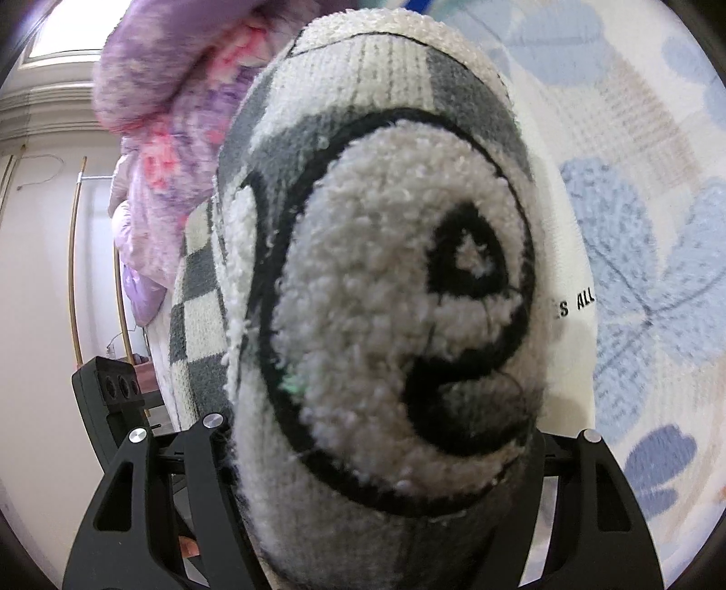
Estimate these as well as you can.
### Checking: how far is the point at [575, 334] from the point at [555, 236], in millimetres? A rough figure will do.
59 millimeters

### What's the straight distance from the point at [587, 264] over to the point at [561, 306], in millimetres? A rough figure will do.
30 millimeters

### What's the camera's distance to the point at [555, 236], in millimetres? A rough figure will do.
128 millimeters

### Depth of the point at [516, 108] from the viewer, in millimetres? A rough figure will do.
119 millimeters

